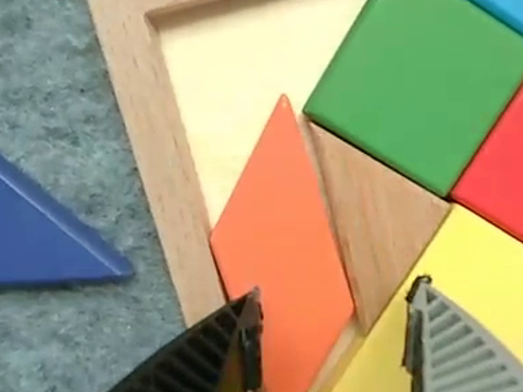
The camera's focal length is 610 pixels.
teleop here, will the green square fit between the pads at 9 centimetres open? True or false?
Answer:
true
I'd like to know the distance between the orange parallelogram at pixel (283, 248) and the yellow triangle at pixel (499, 315). Report lengths in cm. Write numbers in words.
Answer:
five centimetres
